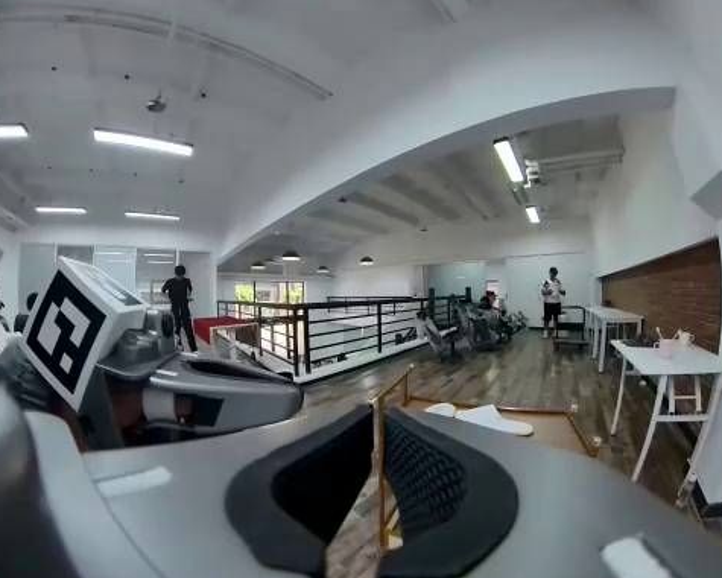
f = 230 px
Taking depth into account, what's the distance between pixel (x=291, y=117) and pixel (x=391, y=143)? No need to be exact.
220 cm
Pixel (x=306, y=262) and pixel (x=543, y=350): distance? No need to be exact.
554 cm
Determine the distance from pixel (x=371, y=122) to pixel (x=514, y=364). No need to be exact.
364 cm
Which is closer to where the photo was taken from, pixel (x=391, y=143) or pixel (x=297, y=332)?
Pixel (x=391, y=143)
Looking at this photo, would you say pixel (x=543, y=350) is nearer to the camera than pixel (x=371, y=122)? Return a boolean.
False
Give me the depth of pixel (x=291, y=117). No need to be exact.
283 cm
